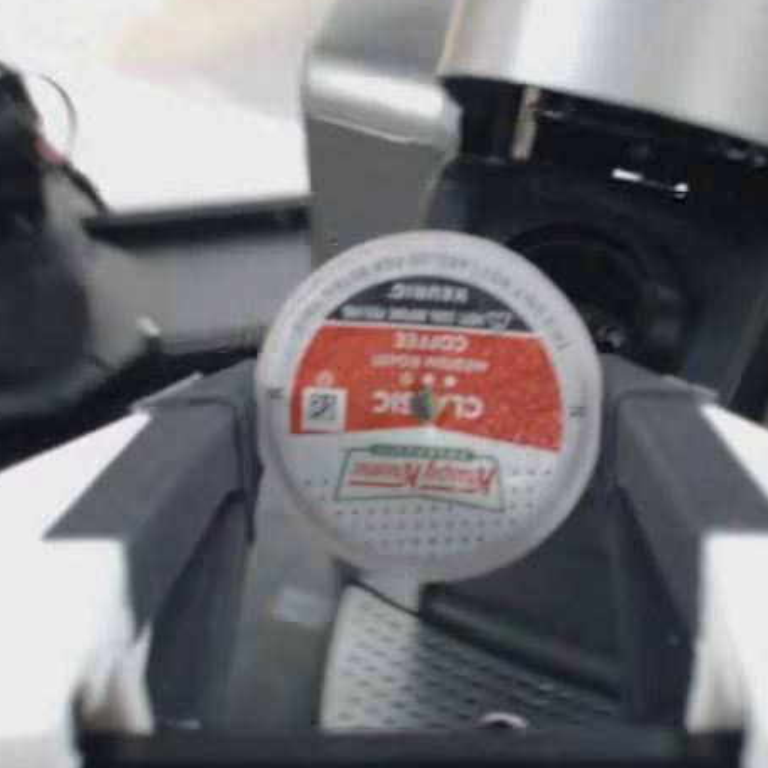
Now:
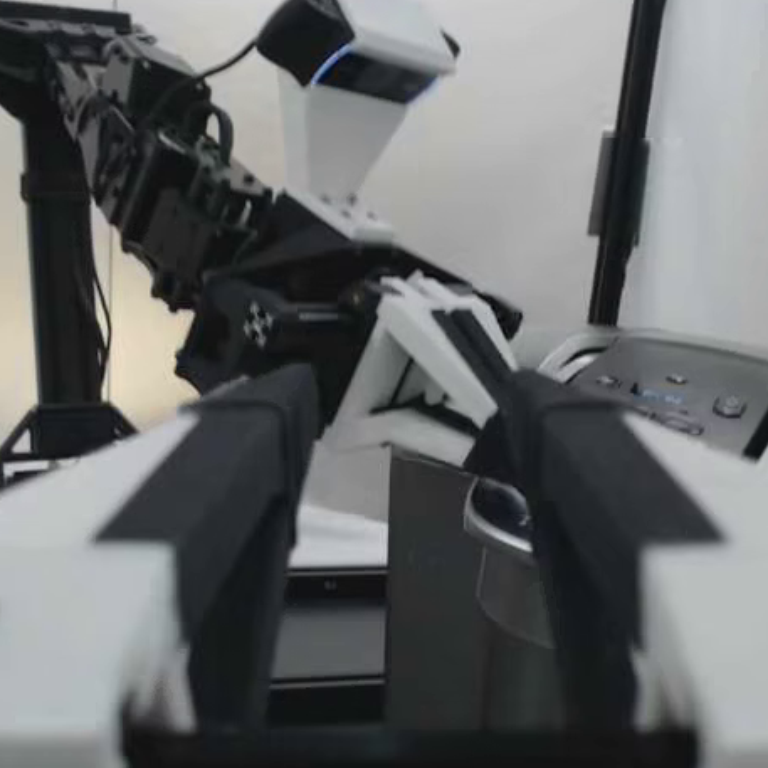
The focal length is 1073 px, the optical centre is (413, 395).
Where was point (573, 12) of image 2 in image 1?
out of view
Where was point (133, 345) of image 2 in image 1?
out of view
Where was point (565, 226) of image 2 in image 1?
out of view
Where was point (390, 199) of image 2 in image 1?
out of view
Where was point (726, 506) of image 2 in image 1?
on the gripper
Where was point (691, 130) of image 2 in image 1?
out of view
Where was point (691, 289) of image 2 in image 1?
out of view
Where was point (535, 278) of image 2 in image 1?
out of view
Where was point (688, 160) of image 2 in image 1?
out of view
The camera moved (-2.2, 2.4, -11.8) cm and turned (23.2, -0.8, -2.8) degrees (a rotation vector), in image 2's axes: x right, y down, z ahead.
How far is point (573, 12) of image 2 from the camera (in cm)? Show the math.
Same point in image 1: out of view, so can't triangulate
Estimated depth ≈ 93.7 cm
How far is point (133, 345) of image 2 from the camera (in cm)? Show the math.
Same point in image 1: out of view, so can't triangulate
Estimated depth ≈ 107.2 cm
